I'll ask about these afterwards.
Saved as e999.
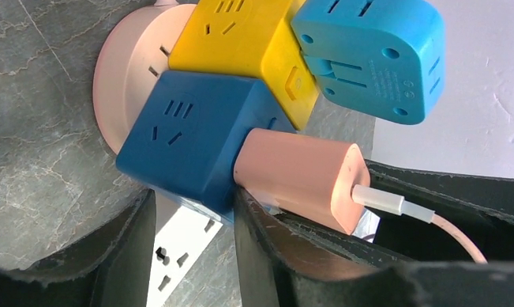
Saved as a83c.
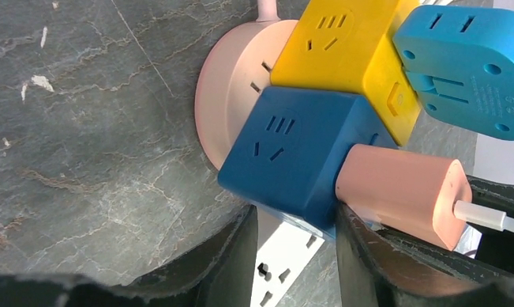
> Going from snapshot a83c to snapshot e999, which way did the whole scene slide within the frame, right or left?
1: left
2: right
1
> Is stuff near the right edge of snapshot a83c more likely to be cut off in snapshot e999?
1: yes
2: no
2
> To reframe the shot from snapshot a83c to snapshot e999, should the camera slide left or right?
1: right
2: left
1
